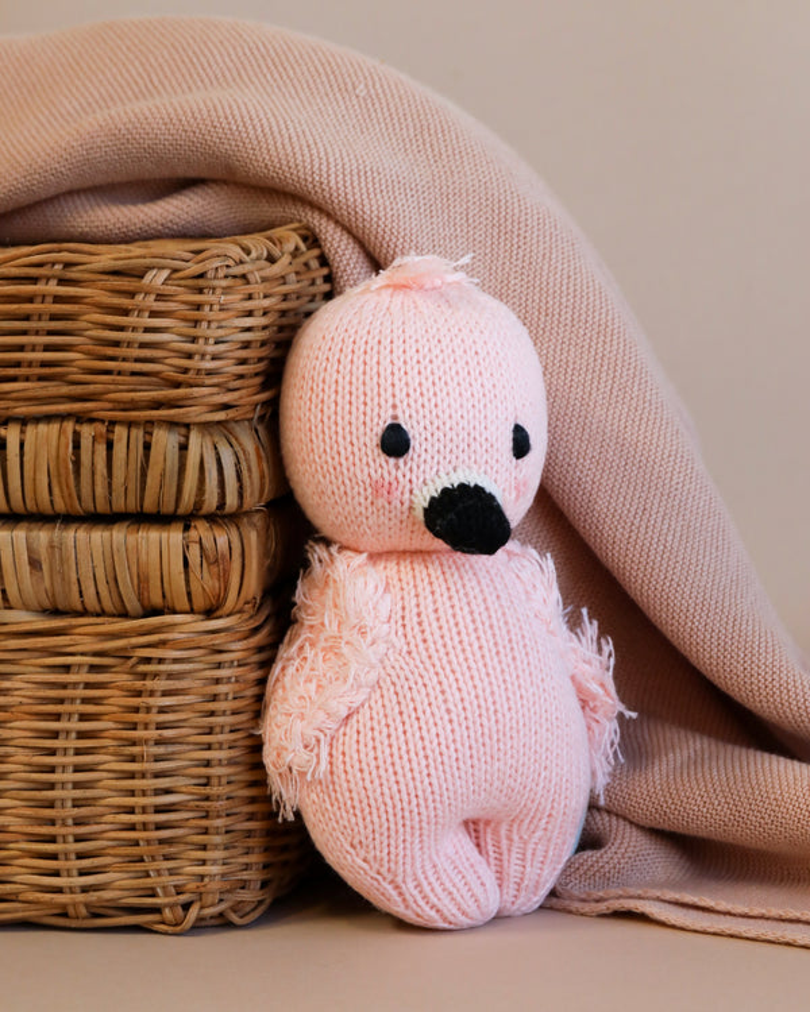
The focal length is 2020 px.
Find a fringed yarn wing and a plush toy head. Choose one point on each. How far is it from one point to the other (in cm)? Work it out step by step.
Fringed yarn wing: pixel (321, 665), depth ≈ 69.2 cm
Plush toy head: pixel (413, 413), depth ≈ 68.2 cm
Offset in the image plane ≈ 9.2 cm
Depth offset = 69.2 - 68.2 = 1.0 cm
Total distance = √(offset in the image plane² + depth offset²) = √(9.2² + 1.0²) = 9.3 cm
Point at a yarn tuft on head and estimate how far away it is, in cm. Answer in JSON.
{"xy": [421, 274], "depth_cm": 70.5}
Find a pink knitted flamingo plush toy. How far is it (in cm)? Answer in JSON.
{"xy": [431, 613], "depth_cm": 69.2}
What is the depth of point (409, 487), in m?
0.68
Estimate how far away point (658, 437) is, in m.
0.77
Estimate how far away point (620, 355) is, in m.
0.77
